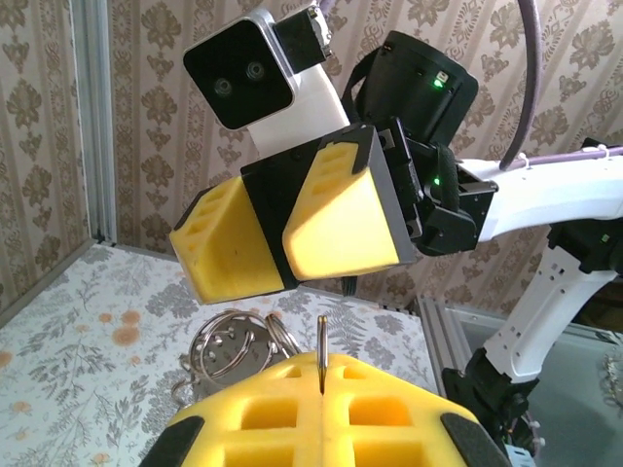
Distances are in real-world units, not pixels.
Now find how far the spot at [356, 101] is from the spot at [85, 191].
About 721 mm
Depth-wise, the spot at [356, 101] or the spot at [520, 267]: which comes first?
The spot at [356, 101]
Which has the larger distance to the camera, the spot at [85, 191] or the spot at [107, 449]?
The spot at [85, 191]
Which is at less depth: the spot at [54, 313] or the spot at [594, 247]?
The spot at [594, 247]
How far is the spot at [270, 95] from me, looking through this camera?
About 175 mm
